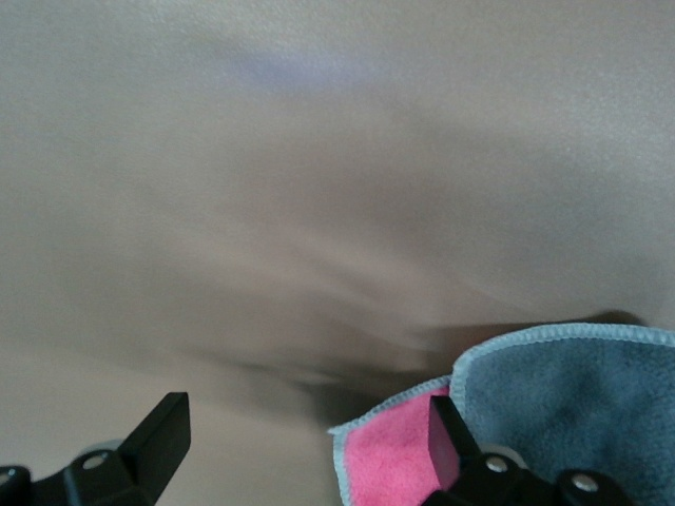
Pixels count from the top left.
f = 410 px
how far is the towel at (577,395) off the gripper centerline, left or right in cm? Something like 10.2 centimeters right.
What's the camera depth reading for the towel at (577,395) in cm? Estimated at 15.5 centimeters.
